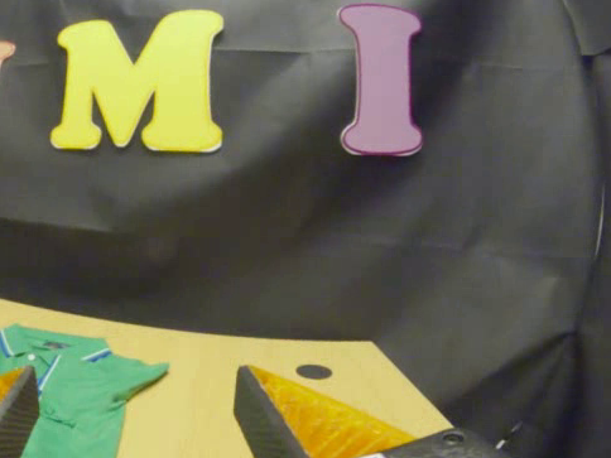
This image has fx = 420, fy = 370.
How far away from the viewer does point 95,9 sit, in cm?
65 cm.
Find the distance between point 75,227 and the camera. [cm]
67 cm.
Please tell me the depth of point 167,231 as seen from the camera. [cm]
70 cm.
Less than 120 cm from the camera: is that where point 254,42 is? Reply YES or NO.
YES.
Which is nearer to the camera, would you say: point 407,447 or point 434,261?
Point 407,447.
